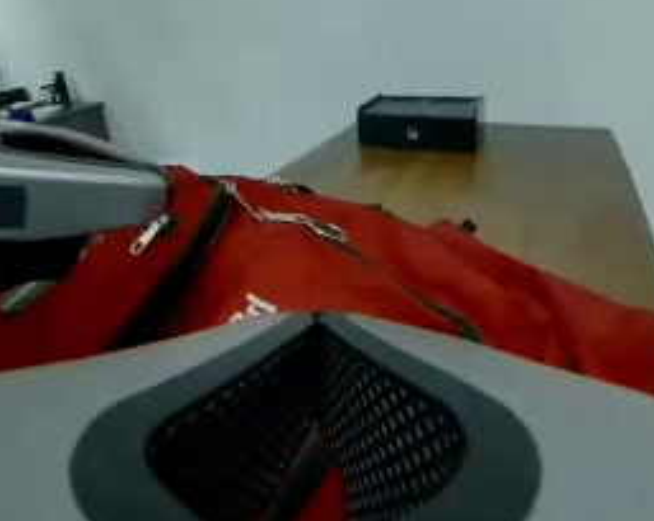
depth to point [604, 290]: 13.6 in
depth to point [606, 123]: 26.4 in
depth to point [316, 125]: 41.4 in
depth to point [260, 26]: 37.7 in
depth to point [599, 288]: 13.8 in
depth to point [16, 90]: 87.0 in
